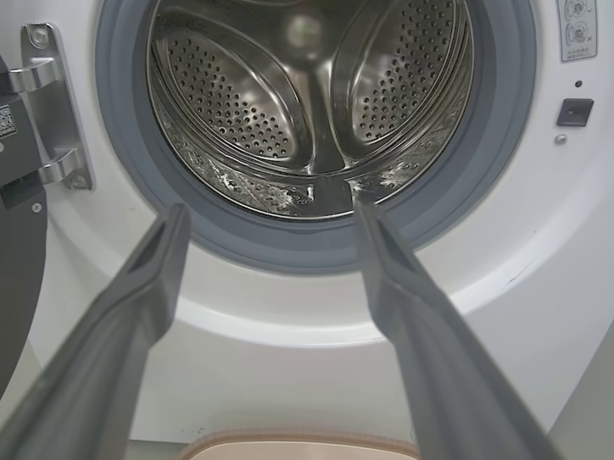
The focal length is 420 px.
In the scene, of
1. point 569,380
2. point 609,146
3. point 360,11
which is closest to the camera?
point 609,146

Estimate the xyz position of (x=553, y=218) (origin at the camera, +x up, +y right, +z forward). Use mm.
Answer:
(10, 214, 375)

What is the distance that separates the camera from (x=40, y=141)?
32.9 cm

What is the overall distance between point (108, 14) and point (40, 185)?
141 millimetres

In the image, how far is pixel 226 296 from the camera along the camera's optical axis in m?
0.43

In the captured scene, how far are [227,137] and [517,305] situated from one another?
541mm

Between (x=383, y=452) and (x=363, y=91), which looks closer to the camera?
(x=383, y=452)

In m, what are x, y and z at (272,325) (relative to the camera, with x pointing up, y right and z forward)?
(-0.101, -0.038, 0.451)

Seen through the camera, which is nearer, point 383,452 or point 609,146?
point 609,146

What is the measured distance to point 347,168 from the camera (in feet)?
2.51

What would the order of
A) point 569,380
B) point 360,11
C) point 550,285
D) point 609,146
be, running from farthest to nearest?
point 360,11 → point 569,380 → point 550,285 → point 609,146

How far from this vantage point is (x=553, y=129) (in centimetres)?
33.4

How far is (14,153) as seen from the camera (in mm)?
278

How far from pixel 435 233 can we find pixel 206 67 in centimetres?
50.1

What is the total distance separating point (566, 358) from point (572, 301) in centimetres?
8.5

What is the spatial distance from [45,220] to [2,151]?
67 millimetres

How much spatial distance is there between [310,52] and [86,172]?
44.4 cm

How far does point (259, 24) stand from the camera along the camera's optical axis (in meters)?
0.63

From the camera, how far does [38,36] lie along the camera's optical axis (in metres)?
0.28

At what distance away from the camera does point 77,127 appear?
32.7cm

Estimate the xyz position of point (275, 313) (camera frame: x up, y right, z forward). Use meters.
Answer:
(-0.087, -0.035, 0.446)

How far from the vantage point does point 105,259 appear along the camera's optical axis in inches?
15.58
